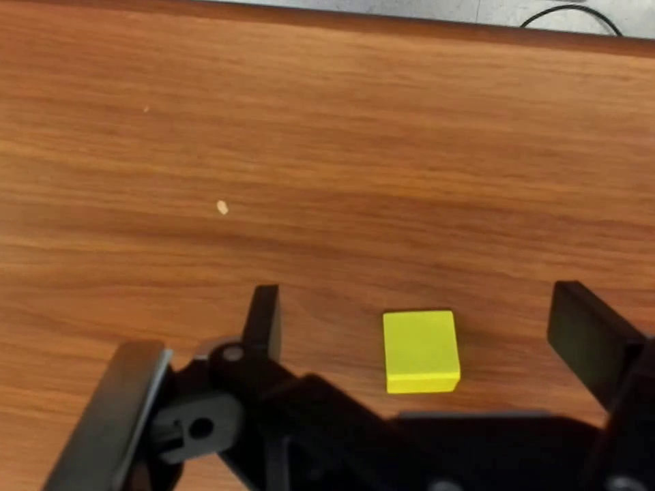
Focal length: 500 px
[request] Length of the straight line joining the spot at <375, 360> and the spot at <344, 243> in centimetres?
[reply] 5.7 cm.
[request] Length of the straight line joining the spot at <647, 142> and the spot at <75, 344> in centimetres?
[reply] 26.0 cm.
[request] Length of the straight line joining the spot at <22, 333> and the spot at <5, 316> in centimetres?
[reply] 1.1 cm.
